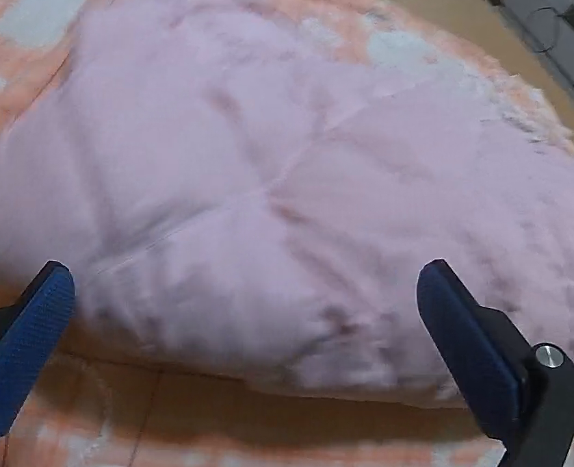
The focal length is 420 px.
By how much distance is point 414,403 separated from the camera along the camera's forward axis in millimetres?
213

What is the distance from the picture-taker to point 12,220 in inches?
4.87

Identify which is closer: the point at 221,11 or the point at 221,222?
the point at 221,222

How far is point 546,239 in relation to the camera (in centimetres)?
25.4

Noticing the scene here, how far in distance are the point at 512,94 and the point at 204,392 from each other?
0.758 meters

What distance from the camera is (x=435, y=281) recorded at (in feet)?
0.364

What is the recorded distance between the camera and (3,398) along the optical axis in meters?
0.068

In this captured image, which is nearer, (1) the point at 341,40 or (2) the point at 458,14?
(1) the point at 341,40

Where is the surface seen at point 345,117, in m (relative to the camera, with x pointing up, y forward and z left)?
(0.067, 0.240, -0.035)

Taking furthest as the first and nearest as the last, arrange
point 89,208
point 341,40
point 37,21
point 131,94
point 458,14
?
point 458,14 → point 341,40 → point 37,21 → point 131,94 → point 89,208

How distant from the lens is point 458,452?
0.255m

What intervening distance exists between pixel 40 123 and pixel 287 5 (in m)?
0.522

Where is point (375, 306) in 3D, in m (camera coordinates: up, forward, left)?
(-0.031, 0.172, -0.037)

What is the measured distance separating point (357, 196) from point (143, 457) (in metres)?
0.170

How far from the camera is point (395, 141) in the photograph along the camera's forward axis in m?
0.235

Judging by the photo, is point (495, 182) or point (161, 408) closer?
point (161, 408)

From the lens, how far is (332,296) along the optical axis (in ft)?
0.540

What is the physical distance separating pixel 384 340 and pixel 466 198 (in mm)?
101

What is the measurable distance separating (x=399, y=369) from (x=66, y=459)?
165 mm

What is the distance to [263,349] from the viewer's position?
0.492ft

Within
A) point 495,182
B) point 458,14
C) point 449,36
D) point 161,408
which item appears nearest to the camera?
point 161,408

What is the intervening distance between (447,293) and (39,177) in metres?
0.132

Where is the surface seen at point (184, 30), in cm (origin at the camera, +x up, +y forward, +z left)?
(12.4, 23.2, 6.2)
